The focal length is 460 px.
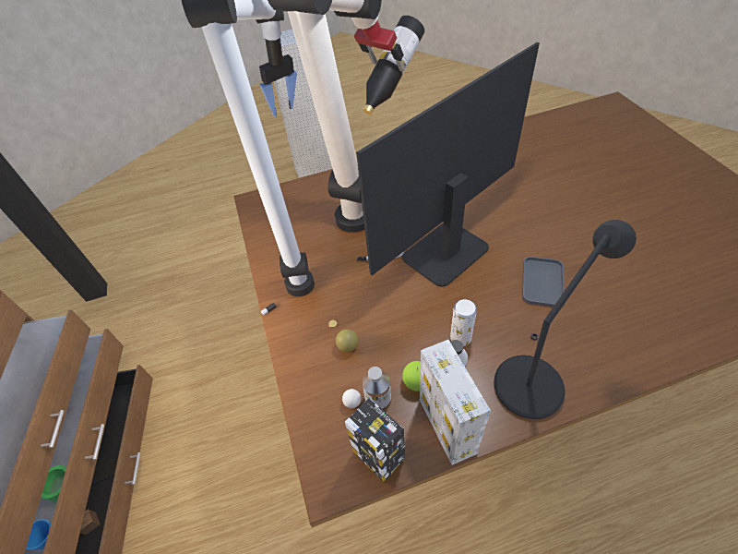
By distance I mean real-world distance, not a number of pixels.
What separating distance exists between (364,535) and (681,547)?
1016 millimetres

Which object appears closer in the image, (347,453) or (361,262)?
(347,453)

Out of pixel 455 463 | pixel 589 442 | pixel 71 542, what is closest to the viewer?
pixel 455 463

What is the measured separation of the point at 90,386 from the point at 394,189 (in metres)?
1.259

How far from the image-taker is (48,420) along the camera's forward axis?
4.532 feet

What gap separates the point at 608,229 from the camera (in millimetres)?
782

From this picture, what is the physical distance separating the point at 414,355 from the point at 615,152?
107.2 cm

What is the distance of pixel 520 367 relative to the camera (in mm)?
1080

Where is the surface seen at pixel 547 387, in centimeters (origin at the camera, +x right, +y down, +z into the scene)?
(40.7, 25.1, 104.3)

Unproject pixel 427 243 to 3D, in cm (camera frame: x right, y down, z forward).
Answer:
(17.5, -10.1, 136.8)

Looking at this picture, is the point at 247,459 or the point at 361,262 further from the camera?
the point at 247,459

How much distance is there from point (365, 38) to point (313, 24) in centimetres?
43.3

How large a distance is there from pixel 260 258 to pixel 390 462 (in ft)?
2.444

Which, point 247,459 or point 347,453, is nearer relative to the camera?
point 347,453

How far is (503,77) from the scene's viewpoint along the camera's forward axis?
104.5 cm

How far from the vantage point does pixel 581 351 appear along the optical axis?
1.115 m

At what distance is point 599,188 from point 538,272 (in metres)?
0.437

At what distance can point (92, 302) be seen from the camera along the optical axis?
2.301m

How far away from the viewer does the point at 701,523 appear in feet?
4.920

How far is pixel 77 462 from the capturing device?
139.9 centimetres

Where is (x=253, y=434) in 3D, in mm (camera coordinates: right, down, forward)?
(-456, 620, 1803)

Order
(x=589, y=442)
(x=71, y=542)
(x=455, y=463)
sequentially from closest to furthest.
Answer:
(x=455, y=463), (x=71, y=542), (x=589, y=442)

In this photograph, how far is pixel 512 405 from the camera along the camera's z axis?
1.022 m
